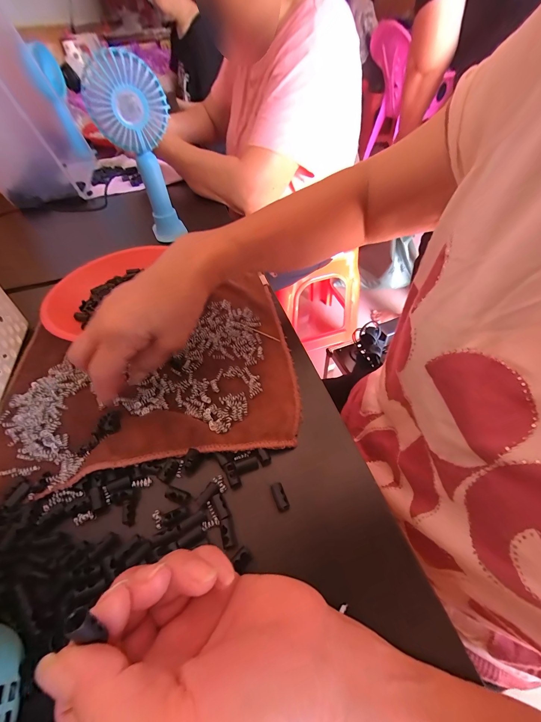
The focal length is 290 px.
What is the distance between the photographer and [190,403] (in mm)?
274

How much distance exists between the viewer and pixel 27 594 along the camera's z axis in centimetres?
18.9

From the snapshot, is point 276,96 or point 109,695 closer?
point 109,695

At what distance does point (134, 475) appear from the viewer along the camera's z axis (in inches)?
9.25

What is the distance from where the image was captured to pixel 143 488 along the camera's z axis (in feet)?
0.772

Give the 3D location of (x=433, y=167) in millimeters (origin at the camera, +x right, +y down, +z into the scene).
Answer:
(145, -171, 254)

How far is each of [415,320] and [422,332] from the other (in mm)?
16

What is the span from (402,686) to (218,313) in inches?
12.89

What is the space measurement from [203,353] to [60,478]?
0.539ft

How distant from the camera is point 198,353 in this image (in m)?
0.314

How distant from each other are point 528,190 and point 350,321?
100.8cm

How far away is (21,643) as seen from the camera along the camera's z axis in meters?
0.169

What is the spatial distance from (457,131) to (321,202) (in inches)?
4.60

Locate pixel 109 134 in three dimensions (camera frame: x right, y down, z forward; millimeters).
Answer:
(-226, -317, 403)

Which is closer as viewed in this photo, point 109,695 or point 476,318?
point 109,695

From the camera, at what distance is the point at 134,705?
0.097 m

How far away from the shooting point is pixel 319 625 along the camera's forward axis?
0.425 ft

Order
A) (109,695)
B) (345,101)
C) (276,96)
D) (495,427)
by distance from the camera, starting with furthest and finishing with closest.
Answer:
(345,101) > (276,96) > (495,427) > (109,695)

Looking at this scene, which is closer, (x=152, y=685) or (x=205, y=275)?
(x=152, y=685)

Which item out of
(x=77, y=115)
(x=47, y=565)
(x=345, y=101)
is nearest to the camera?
(x=47, y=565)

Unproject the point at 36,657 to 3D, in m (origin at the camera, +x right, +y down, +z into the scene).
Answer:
(-0.135, 0.171, 0.166)

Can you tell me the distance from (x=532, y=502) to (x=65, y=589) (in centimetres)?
28.8

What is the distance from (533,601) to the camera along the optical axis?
150 millimetres
